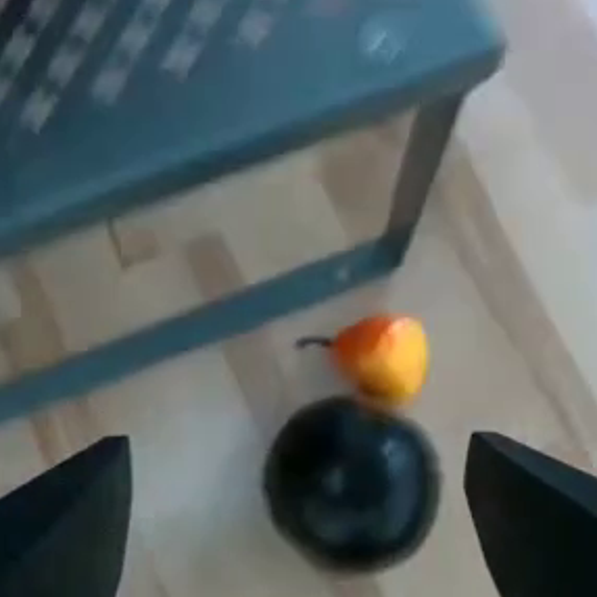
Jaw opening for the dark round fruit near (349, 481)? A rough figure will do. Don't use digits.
five centimetres
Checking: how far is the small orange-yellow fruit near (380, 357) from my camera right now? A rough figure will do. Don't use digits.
twenty-three centimetres
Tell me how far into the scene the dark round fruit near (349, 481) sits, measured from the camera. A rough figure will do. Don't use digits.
twenty-one centimetres
